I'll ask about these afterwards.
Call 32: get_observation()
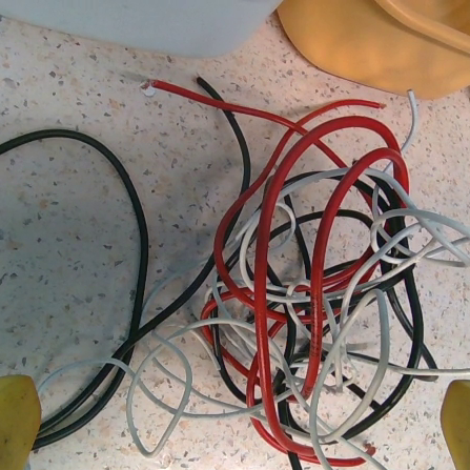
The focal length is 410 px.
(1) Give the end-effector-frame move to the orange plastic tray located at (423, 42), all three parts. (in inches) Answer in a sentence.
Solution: Using the gripper's own axes, the move from the fingertips to the orange plastic tray located at (423, 42) is 3.3 inches to the right, 2.9 inches up and 5.7 inches forward.
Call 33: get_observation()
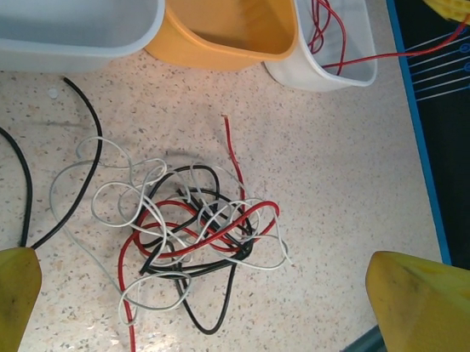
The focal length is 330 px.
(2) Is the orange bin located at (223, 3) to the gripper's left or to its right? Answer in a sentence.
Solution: The orange bin located at (223, 3) is positioned to the gripper's right.
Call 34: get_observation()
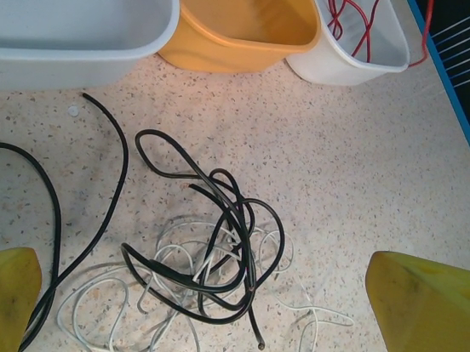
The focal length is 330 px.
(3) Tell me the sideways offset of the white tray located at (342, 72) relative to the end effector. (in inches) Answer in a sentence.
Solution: The lateral offset of the white tray located at (342, 72) from the gripper fingertips is 5.7 inches to the right.
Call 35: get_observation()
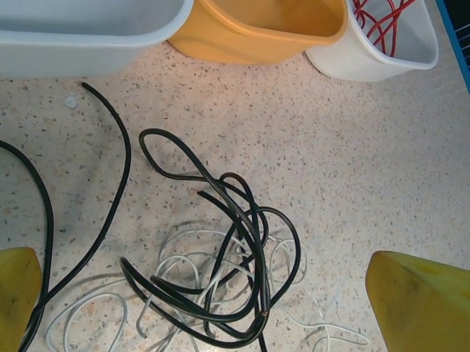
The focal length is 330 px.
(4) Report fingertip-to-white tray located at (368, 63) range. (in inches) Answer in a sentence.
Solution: Distance from the claw tips to the white tray located at (368, 63) is estimated at 11.1 inches.
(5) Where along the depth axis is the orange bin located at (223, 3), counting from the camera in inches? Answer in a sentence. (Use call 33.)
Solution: The range from the camera to the orange bin located at (223, 3) is 14.0 inches.
